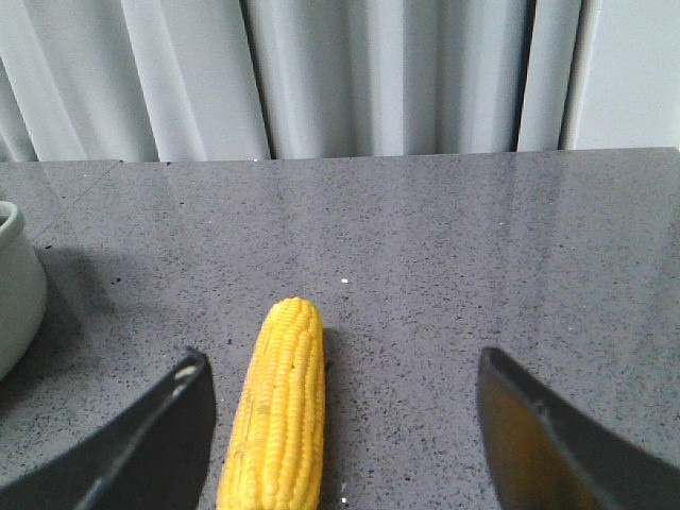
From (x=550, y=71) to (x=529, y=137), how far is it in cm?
8.0

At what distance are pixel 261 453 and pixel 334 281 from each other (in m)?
0.203

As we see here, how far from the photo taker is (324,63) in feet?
2.030

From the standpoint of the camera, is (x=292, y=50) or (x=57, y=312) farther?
(x=292, y=50)

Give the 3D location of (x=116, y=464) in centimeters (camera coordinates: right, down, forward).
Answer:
(-3.2, 3.1, 7.4)

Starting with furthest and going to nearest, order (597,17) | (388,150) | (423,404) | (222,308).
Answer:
(388,150), (597,17), (222,308), (423,404)

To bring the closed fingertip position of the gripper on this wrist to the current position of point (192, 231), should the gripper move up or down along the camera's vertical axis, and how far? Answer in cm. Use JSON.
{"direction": "up", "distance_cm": 4.5}

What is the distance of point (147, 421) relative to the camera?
0.086 meters

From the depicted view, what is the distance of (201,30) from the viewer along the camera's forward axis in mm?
582

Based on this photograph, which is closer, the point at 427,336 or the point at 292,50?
the point at 427,336

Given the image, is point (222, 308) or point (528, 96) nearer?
point (222, 308)

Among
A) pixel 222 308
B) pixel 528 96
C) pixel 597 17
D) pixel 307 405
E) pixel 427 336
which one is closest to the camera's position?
pixel 307 405

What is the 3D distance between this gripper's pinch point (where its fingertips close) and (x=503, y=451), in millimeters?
36

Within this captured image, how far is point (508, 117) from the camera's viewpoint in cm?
63.0

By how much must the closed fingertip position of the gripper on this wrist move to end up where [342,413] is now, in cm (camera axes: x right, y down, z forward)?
(-0.2, 7.6, 21.3)

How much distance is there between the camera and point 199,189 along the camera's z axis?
2.008ft

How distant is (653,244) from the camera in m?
0.456

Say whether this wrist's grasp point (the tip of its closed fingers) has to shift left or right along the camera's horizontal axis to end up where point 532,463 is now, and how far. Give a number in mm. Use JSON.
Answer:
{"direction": "right", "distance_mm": 30}

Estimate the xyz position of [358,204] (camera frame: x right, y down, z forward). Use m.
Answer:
(0.015, -0.042, 0.555)

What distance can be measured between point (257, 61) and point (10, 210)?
0.368m

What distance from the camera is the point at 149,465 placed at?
80 millimetres

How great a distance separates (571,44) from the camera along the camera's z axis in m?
0.575

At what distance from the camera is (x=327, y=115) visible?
65.3 centimetres

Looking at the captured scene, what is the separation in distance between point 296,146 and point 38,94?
33.1cm

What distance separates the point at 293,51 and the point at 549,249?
1.161 feet

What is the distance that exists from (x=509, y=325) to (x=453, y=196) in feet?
0.665

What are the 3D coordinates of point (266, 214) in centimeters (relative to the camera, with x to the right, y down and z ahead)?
(-8.3, -3.2, 55.3)
